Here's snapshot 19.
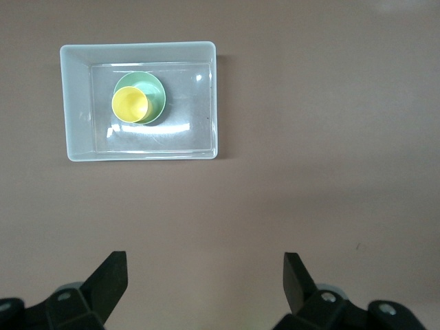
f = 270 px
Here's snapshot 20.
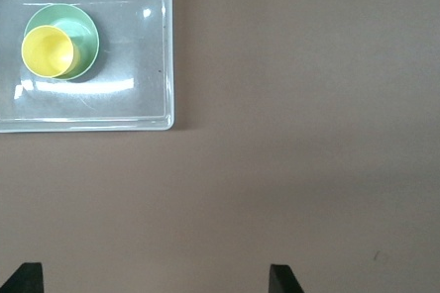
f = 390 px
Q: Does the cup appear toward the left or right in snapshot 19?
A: left
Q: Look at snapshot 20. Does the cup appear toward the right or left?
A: left
